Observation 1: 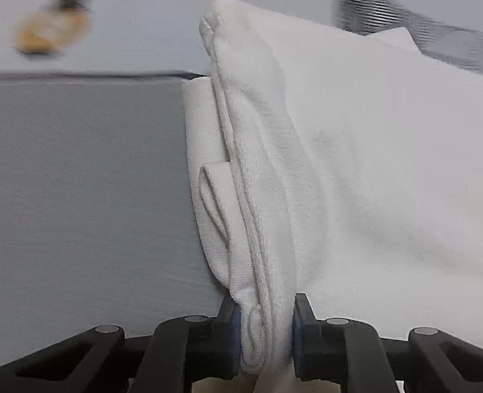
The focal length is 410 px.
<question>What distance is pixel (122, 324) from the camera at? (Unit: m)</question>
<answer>0.188 m</answer>
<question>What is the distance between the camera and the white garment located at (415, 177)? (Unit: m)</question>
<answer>0.182 m</answer>
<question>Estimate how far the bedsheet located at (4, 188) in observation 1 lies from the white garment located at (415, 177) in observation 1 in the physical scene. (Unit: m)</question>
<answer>0.233 m</answer>
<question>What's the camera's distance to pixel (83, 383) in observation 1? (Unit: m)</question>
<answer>0.069 m</answer>
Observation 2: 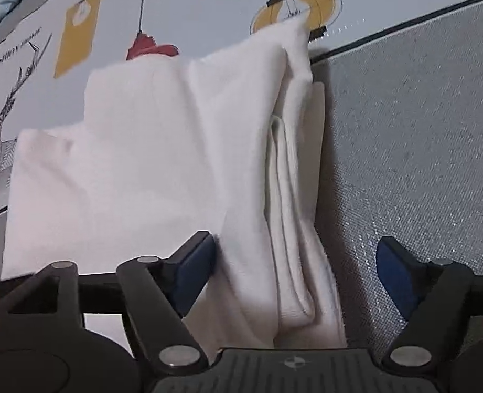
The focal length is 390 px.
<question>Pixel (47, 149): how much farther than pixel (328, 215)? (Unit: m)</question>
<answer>0.046 m</answer>
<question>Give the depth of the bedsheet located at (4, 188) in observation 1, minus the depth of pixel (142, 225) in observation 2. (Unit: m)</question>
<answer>0.035 m</answer>
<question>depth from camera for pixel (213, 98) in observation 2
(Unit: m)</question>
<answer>0.179 m</answer>
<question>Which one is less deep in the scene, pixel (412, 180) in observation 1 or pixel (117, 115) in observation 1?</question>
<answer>pixel (412, 180) in observation 1</answer>
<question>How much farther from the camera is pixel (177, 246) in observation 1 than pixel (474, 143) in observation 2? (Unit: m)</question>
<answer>0.038 m</answer>
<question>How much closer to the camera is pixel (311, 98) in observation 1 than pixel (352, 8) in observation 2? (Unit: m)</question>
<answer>0.031 m</answer>
